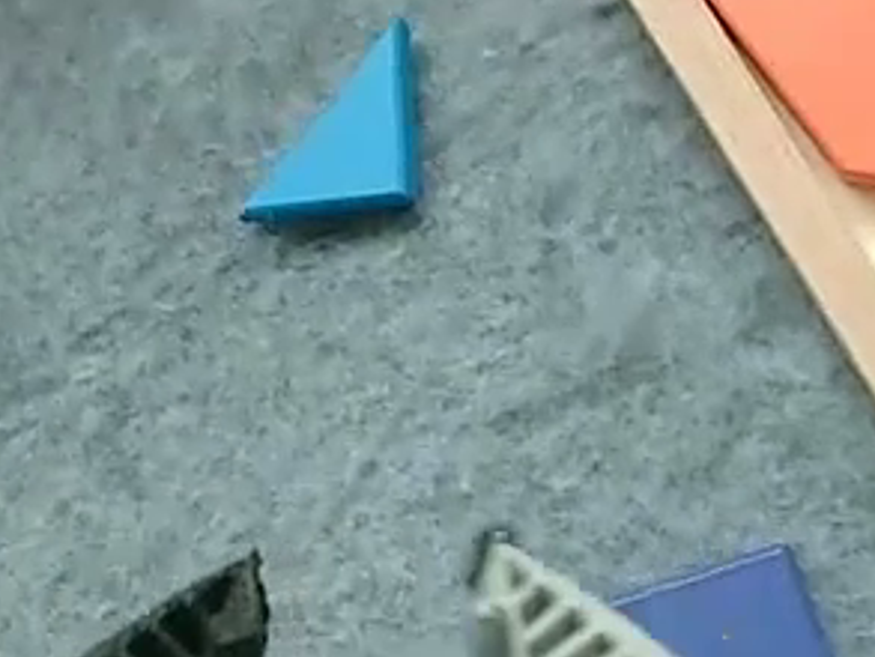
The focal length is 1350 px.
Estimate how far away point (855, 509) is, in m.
0.217
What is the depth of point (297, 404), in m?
0.253
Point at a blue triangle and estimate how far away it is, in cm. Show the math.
Pixel: (356, 159)
Opposite edges: (321, 117), (417, 197)
Span in the image = √((417 − 321)² + (197 − 117)²) = 125 px
True span ≈ 2.4 cm
Depth = focal length × true span ÷ span in the image = 1350 × 2.4 ÷ 125 = 25.9 cm
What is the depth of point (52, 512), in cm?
27.0
